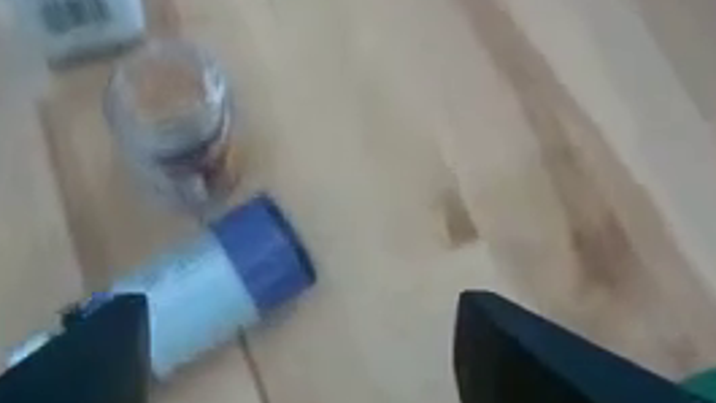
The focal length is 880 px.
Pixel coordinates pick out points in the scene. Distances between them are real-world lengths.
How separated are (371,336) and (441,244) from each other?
0.039m

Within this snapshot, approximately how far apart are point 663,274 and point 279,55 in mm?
152

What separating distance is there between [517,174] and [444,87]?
0.135 feet

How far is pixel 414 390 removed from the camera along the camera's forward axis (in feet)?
0.928

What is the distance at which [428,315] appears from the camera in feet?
0.959

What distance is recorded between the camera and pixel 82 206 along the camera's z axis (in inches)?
12.04

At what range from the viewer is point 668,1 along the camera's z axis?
0.337 m

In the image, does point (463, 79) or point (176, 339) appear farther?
point (463, 79)

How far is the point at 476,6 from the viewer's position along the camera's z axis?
1.104ft

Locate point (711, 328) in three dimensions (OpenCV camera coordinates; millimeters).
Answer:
(109, 39, 291)

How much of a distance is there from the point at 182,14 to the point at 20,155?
8.2cm

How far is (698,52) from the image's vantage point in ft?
1.077

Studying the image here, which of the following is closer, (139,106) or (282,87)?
(139,106)

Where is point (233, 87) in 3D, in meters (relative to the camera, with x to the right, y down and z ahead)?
(-0.047, -0.042, 0.324)

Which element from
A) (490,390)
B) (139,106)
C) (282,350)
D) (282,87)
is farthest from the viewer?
(282,87)

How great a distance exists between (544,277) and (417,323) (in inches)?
1.74

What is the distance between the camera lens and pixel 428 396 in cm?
28.3

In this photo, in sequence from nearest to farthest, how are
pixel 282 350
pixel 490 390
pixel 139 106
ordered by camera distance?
pixel 490 390
pixel 139 106
pixel 282 350

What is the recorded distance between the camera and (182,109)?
0.841 ft

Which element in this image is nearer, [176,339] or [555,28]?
[176,339]

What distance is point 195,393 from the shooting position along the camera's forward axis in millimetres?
282

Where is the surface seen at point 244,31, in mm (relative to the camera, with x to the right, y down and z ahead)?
(-44, -65, 333)
